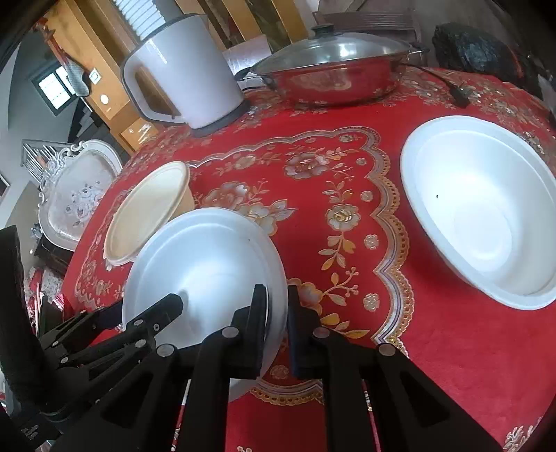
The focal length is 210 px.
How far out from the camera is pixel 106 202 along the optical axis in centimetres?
45.5

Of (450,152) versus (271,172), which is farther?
(271,172)

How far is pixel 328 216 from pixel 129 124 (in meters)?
1.280

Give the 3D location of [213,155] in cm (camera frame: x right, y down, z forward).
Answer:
(-9.5, -12.4, 30.5)

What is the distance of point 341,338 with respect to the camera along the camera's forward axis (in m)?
0.074

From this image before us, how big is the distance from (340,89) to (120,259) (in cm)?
32.3

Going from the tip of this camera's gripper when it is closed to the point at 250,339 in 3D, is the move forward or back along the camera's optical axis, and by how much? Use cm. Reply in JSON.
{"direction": "back", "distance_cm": 5.1}

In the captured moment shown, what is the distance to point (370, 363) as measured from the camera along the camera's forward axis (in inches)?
2.56

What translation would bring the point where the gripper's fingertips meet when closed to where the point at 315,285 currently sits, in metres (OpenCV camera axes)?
(0.026, -0.002, 0.016)

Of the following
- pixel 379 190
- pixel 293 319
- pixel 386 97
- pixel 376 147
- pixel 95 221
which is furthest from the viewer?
pixel 95 221

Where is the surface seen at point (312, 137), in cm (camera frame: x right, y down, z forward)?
(4.5, -11.9, 23.8)

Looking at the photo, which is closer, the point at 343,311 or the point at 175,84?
the point at 343,311

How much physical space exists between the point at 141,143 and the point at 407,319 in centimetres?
138.8

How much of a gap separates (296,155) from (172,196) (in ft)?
0.561

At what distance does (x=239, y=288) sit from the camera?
0.153 metres

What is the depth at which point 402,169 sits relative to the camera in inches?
4.09

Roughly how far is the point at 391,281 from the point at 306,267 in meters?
0.062

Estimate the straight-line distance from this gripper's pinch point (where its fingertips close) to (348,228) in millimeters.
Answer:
75

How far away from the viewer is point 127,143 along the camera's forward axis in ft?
3.288

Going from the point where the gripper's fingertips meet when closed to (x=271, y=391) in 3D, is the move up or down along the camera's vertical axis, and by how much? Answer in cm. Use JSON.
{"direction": "down", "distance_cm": 6.6}

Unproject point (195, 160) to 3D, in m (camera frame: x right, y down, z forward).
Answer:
(-0.133, -0.125, 0.323)

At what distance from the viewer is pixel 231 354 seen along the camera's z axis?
0.071m

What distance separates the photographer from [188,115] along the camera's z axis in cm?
34.1

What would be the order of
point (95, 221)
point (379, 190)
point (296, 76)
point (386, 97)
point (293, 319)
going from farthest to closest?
point (95, 221), point (386, 97), point (296, 76), point (379, 190), point (293, 319)

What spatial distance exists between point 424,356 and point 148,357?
0.144 m

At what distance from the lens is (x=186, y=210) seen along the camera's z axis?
8.06 inches

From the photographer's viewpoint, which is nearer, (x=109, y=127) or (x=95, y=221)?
(x=95, y=221)
